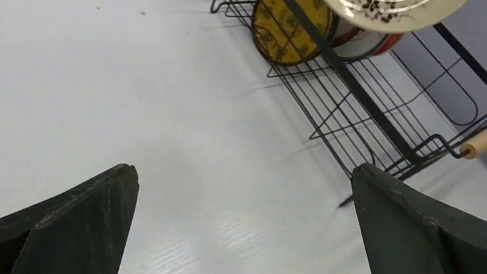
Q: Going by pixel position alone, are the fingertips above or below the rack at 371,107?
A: Below
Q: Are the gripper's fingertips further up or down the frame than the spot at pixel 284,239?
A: Up
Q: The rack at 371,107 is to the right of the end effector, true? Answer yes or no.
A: Yes
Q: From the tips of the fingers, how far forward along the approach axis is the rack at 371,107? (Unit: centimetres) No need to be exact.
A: 22cm
